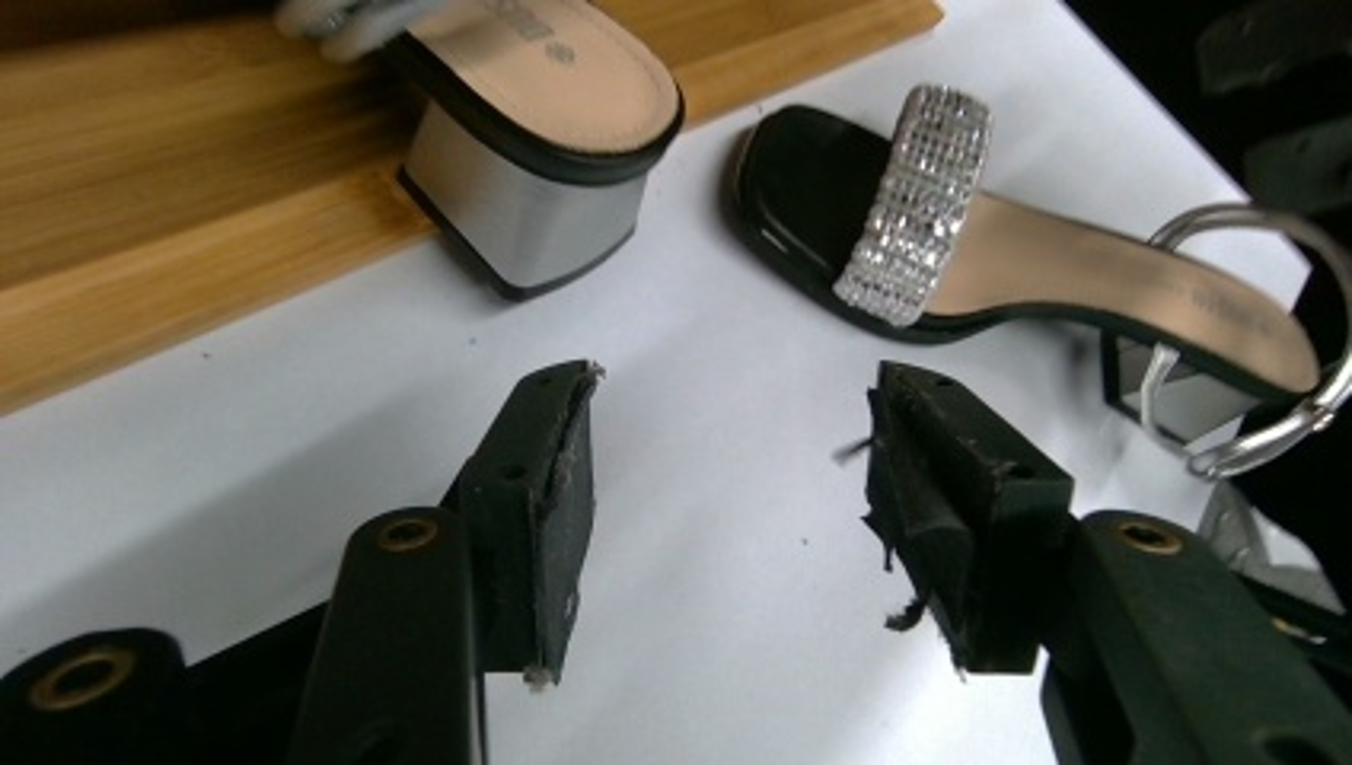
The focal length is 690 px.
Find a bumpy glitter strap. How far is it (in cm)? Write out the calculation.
Pixel: (903, 247)
Edge pixels: (878, 189), (961, 221)
Size in the image = sqrt((961 - 878)**2 + (221 - 189)**2) = 89 px
Real size ~ 2.9 cm
Distance = focal length * real size / size in the image = 690 * 2.9 / 89 = 22.5 cm
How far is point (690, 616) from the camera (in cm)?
18.0
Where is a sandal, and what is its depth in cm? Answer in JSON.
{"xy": [550, 122], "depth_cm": 14.6}
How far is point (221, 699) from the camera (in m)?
0.061
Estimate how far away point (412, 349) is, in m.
0.178
